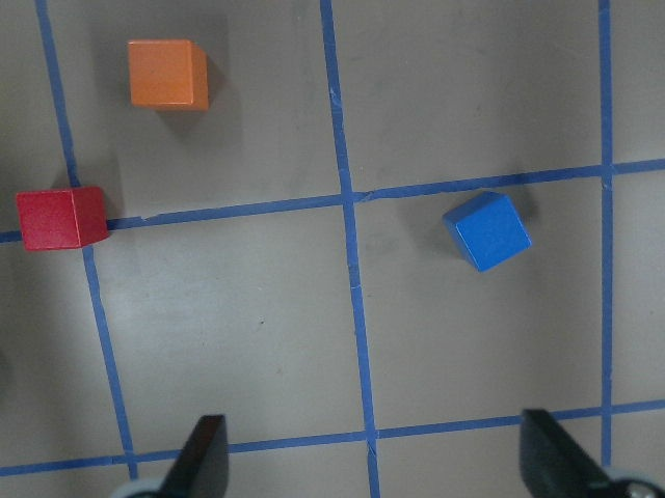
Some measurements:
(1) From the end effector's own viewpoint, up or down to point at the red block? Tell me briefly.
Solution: Shift up.
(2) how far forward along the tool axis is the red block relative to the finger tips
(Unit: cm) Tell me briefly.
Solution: Approximately 24.2 centimetres.
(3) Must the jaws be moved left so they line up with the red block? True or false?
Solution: True.
